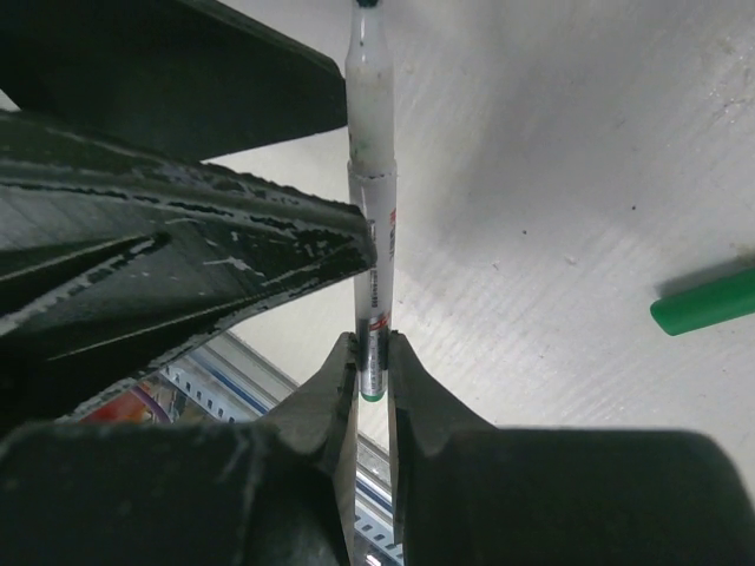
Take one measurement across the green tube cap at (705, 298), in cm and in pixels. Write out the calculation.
Actual size ≈ 1.1 cm
Endpoints: (701, 286), (713, 323)
Size in the image = √((713 − 701)² + (323 − 286)²) = 39 px
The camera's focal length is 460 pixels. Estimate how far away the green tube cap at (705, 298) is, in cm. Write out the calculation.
Distance = focal length × actual size / size in the image = 460 × 1.1 / 39 = 13.0 cm
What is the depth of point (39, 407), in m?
0.084
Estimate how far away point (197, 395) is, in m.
0.364
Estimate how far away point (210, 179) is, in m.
0.068
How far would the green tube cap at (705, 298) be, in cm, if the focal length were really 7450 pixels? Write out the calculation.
Distance = focal length × actual size / size in the image = 7450 × 1.1 / 39 = 210.1 cm
